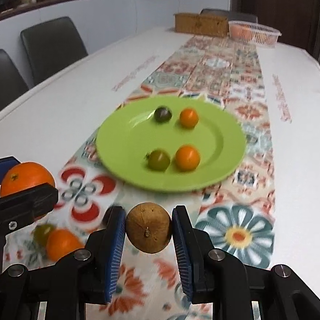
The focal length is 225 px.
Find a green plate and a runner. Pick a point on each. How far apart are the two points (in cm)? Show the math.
Green plate: pixel (222, 139), depth ≈ 32.3 cm
Runner: pixel (237, 230), depth ≈ 22.2 cm
Gap across the image ≈ 10.6 cm
Depth gap = 32.3 - 22.2 = 10.1 cm
Total distance = √(gap across the image² + depth gap²) = √(10.6² + 10.1²) = 14.6 cm
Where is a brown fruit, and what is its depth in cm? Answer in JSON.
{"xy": [148, 232], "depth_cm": 10.8}
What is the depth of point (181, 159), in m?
0.274
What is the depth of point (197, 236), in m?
0.092
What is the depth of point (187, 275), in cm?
7.1
